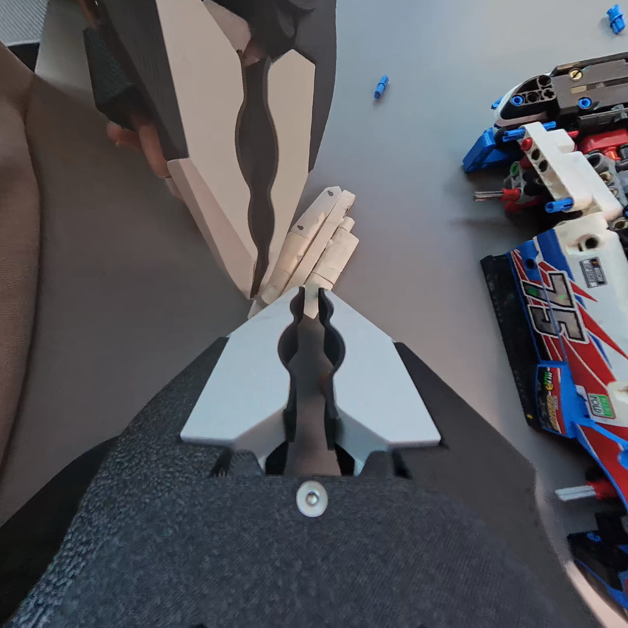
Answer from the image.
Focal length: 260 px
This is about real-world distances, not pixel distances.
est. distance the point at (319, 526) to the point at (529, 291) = 6 inches.
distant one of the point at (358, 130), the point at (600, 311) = The point at (358, 130).
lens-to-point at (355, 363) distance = 3 inches.
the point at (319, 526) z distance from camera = 2 inches.
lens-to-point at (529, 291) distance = 6 inches.
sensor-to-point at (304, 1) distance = 4 inches.
